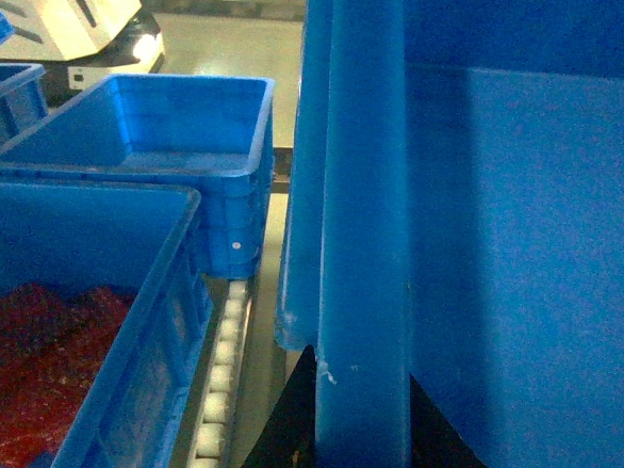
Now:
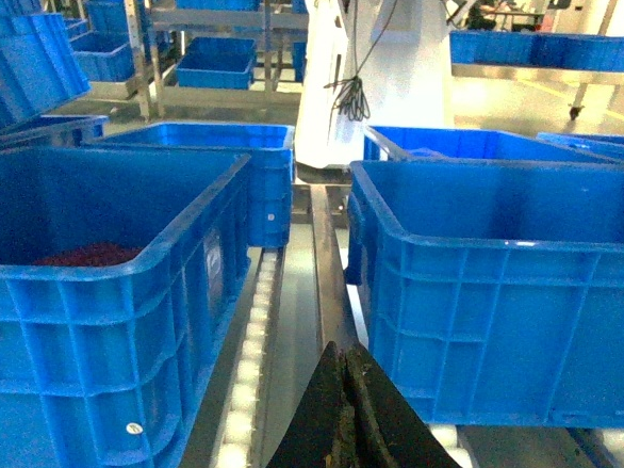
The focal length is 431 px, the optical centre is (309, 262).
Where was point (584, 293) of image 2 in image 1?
out of view
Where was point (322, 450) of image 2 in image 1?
on the gripper
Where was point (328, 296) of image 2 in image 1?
hidden
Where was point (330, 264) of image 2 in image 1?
hidden
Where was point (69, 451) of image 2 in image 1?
out of view
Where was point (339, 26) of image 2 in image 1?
out of view
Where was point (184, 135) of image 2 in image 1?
[138, 100]
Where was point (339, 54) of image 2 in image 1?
out of view
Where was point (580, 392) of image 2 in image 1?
out of view
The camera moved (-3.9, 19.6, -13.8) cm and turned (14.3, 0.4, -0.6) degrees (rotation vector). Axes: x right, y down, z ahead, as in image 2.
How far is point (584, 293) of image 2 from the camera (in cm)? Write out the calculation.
In image 1: out of view, so can't triangulate
Depth by eye ≈ 30.1 cm
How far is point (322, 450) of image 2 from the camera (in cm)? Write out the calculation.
In image 1: it moves with the camera, so can't triangulate
Depth by eye ≈ 6.9 cm
